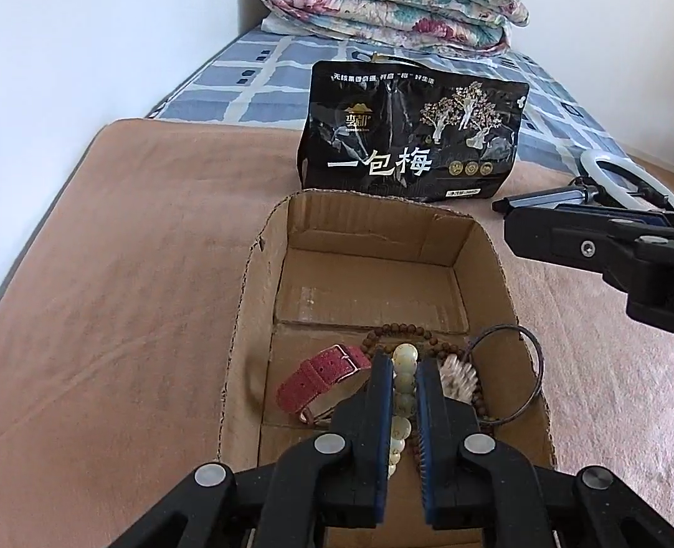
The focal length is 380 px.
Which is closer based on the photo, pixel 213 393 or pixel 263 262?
pixel 213 393

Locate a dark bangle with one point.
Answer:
(529, 377)

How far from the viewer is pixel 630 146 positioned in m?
1.506

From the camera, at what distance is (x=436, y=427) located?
84mm

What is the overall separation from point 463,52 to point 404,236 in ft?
2.911

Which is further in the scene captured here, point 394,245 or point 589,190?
point 589,190

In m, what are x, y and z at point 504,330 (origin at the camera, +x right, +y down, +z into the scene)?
(0.115, 0.039, 0.245)

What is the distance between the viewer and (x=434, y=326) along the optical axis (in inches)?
11.59

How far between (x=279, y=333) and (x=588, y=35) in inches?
69.68

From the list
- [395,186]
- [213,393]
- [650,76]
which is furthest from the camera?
[650,76]

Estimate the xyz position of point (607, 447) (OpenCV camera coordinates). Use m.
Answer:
(0.211, 0.144, 0.229)

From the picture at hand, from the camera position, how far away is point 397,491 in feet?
0.683

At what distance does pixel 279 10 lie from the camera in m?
0.834

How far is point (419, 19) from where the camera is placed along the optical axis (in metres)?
0.856

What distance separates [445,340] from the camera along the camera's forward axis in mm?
289

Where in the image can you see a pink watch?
(326, 374)

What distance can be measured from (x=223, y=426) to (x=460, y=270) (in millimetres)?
240

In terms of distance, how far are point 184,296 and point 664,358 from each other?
473 millimetres

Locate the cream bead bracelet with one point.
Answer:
(404, 396)

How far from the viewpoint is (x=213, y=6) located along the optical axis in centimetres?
66.9
